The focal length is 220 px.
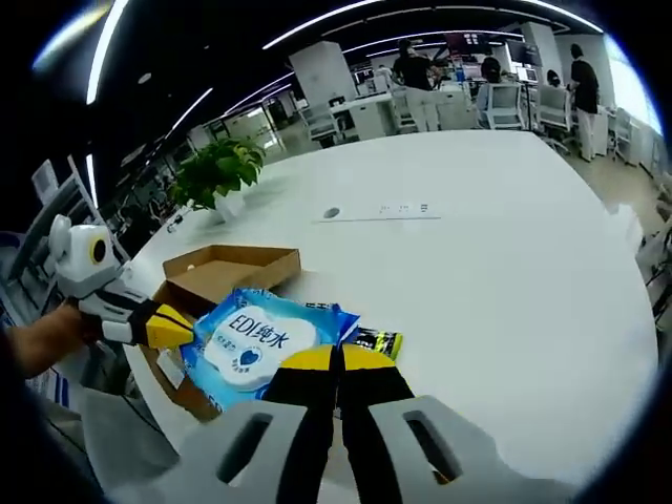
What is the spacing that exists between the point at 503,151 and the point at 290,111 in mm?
5882

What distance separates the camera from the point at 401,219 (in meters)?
0.409

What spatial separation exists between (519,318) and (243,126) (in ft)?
22.070

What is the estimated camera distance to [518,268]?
0.240 metres

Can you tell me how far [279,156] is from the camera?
15.392ft

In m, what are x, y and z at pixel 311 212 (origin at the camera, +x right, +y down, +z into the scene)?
(-0.064, -0.089, 0.552)

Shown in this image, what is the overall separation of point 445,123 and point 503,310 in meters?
2.724

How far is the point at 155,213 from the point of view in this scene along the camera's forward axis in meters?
4.244

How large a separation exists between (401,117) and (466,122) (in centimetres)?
85.5

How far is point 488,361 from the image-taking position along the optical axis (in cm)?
17.7

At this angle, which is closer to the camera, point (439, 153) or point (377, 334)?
point (377, 334)

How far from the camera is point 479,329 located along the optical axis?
8.29 inches

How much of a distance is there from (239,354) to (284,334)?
0.129 ft

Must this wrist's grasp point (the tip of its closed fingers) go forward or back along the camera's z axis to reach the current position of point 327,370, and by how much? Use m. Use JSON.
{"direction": "back", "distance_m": 0.045}

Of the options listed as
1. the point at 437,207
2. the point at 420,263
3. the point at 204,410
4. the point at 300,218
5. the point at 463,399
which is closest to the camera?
the point at 463,399

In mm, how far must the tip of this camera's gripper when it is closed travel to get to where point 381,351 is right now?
135

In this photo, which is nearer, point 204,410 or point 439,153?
point 204,410

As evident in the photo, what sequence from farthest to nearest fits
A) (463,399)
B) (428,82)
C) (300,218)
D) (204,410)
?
(428,82)
(300,218)
(204,410)
(463,399)

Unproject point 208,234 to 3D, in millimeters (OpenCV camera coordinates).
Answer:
(-485, -50, 736)

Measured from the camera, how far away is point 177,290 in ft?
1.225

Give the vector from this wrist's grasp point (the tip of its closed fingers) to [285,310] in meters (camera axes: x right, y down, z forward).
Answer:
(-0.052, -0.007, 0.037)

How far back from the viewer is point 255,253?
0.424 m

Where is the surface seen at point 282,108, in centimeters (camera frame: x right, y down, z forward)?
(-144.2, -373.0, 495.5)

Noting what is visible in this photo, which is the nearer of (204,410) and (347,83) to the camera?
(204,410)

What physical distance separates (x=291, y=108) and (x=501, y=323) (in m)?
6.238

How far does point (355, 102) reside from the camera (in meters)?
2.787

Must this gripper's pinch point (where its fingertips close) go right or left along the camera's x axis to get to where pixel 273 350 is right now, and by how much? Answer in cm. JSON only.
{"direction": "left", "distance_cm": 5.4}
